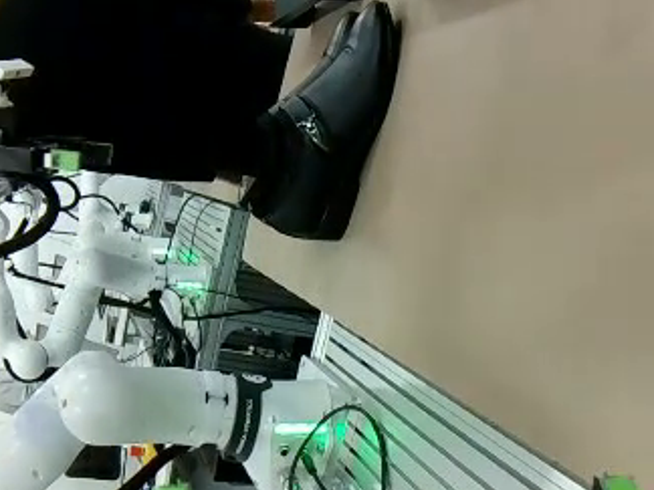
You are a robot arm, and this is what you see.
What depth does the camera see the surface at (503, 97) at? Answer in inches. ~21.5 inches
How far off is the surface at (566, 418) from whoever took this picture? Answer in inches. ~15.9 inches
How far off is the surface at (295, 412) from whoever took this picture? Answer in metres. ~1.030 metres
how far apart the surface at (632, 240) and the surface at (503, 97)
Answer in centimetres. ~19.9 centimetres
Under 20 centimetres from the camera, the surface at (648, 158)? nope
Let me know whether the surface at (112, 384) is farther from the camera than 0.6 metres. yep
